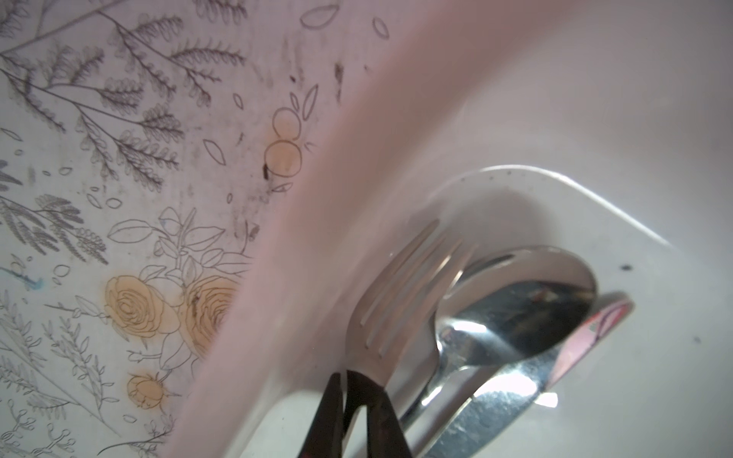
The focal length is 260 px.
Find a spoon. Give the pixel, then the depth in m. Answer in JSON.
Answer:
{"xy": [515, 305], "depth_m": 0.083}

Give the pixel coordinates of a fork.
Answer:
[396,289]

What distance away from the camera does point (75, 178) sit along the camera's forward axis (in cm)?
9.7

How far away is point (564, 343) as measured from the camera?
8.5 cm

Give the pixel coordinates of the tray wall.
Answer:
[515, 118]

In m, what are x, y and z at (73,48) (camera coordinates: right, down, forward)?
(-0.095, -0.061, 0.086)

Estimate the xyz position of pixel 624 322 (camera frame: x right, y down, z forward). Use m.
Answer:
(0.086, 0.024, 0.082)

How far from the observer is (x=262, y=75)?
80 millimetres

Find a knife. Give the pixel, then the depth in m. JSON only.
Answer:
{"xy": [495, 412], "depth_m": 0.095}

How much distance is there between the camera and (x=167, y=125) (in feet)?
0.288

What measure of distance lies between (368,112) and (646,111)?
0.241ft

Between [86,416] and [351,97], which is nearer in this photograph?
[351,97]

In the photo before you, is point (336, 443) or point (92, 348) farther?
point (92, 348)

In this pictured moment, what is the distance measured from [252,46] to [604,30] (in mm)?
96

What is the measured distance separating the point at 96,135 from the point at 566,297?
17.0cm

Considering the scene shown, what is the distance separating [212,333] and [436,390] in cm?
9.0

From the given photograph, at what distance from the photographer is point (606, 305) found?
0.266 feet

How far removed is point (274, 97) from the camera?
3.18 inches

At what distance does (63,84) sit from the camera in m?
0.089

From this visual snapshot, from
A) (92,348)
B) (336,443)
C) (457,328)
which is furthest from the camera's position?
(92,348)

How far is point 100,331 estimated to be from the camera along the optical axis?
11.3cm
